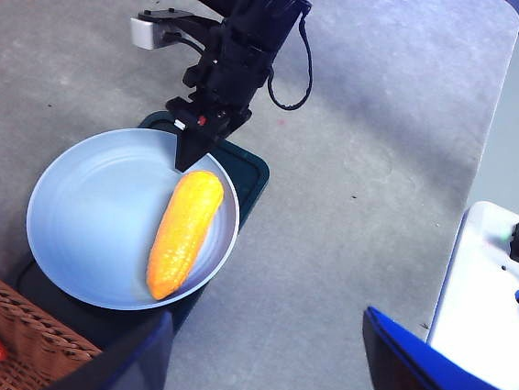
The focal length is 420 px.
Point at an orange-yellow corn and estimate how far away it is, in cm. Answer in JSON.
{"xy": [183, 234], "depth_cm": 41.6}
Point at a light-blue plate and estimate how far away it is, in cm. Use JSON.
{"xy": [97, 211], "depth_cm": 44.1}
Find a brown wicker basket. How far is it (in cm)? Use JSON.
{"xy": [14, 368], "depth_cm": 35.6}
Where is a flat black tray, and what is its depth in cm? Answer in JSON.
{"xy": [244, 171], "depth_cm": 49.2}
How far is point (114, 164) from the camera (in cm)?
47.0
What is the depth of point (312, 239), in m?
0.469
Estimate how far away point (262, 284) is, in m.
0.435
